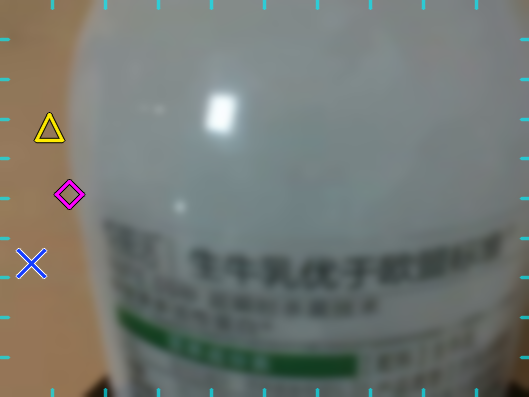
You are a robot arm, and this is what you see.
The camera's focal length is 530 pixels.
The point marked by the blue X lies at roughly 8 inches from the camera.
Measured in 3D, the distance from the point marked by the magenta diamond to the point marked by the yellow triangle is 1 inch.
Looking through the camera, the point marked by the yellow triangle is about 8 inches away.
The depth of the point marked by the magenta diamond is 8 inches.
